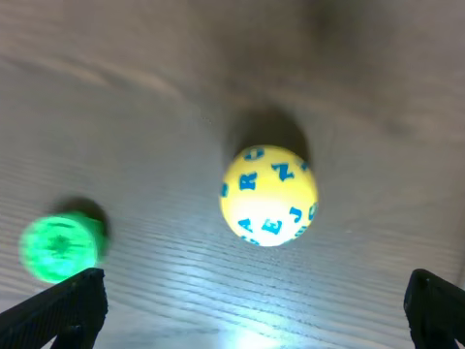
- If you removed whichever of the yellow lettered ball or the green disc is further right in the image, which would remain?
- the green disc
- Reading the image from right to left, which do you come to first, the yellow lettered ball or the green disc?
- the yellow lettered ball
